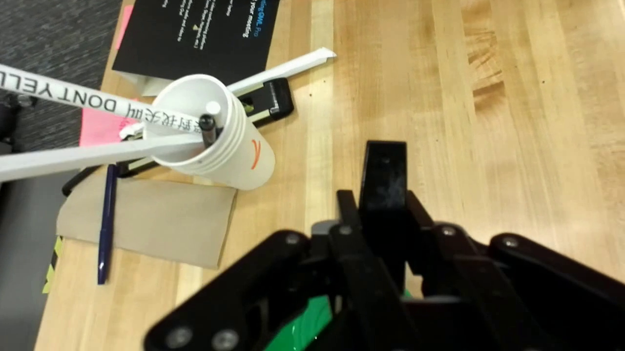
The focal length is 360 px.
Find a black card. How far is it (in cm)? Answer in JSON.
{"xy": [189, 37], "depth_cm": 42.8}
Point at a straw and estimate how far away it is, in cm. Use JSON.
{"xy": [20, 82], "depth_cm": 22.1}
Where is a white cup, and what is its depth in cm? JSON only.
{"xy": [235, 162], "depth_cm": 29.8}
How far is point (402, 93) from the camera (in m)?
0.35
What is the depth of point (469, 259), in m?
0.10
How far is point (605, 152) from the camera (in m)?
0.28
